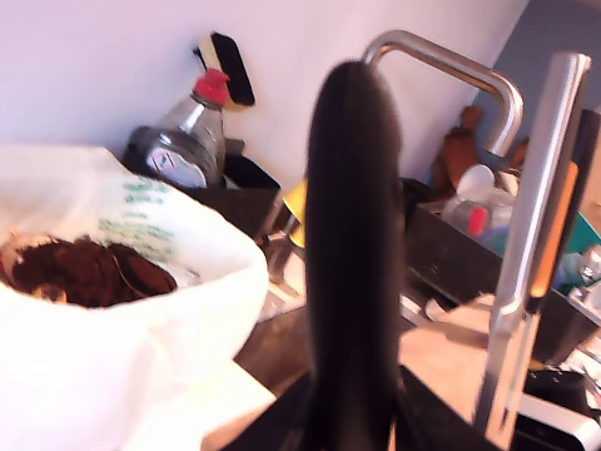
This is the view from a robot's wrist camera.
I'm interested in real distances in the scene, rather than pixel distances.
Input: Please estimate how far point (506, 203) lies from point (421, 147). Tell me briefly.
Output: Around 34.8 cm, point to point.
Input: ok so point (506, 203) and point (108, 204), which one is further away from the camera in this shot
Tell me briefly.
Output: Probably point (506, 203).
Input: Which object lies further away from the lens, point (75, 133) or point (453, 89)? Answer in a sentence.
Output: That's point (453, 89).
Input: Estimate how far from the lens point (421, 147) is. Answer in a sentence.
Output: The camera is 131.8 cm from point (421, 147).
